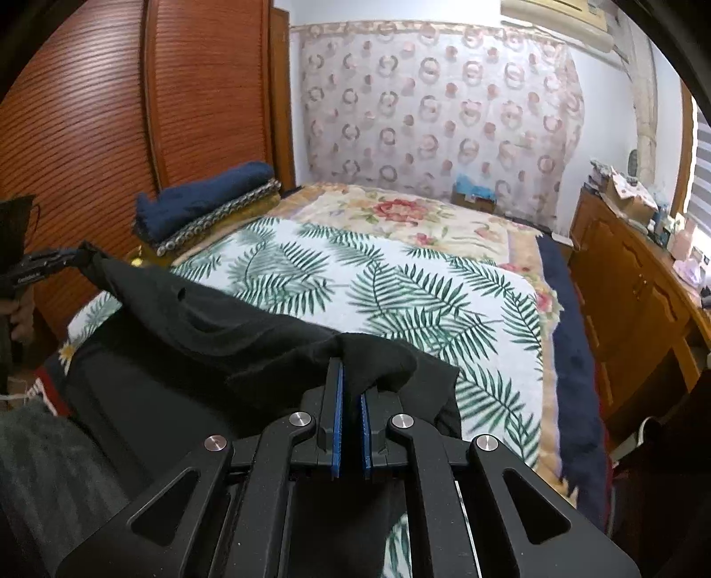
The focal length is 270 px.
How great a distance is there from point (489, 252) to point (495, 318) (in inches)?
31.50

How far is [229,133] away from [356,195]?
0.729 m

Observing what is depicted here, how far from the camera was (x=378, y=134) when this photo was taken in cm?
186.3

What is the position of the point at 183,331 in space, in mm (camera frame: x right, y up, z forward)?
(-114, -26, 165)

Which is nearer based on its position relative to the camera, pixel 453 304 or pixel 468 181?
pixel 453 304

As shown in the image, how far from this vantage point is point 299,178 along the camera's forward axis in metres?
2.350

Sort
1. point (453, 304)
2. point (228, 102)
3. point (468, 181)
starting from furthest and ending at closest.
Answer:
1. point (468, 181)
2. point (228, 102)
3. point (453, 304)

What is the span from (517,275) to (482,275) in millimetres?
64

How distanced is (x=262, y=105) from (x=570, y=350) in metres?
1.646

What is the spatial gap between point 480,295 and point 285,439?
33.1 centimetres

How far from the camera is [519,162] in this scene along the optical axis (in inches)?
59.30

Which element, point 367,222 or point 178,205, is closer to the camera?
point 178,205

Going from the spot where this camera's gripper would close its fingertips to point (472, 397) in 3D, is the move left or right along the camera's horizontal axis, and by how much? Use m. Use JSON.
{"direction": "right", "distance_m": 0.112}

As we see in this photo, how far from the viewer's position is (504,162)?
5.148ft

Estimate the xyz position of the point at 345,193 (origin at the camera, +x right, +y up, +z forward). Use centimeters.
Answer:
(-1.2, 54.7, 141.2)

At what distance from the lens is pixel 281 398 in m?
0.141

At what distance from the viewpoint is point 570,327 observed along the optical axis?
0.615 meters

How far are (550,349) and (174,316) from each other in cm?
76.6

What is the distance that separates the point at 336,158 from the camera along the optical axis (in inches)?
83.24

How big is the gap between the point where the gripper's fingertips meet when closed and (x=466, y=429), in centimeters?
13.8

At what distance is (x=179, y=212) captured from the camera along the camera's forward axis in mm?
394

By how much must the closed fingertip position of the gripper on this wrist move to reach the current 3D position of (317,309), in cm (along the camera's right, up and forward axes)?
(-3.7, 1.9, 19.0)

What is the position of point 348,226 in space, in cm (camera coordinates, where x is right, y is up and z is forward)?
(0.2, 28.4, 112.2)

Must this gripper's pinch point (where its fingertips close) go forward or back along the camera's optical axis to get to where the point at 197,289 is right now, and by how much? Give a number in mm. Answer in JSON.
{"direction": "forward", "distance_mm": 67}

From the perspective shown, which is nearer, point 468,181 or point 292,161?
point 468,181

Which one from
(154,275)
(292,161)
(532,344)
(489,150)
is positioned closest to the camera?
(154,275)

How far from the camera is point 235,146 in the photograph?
3.588 ft
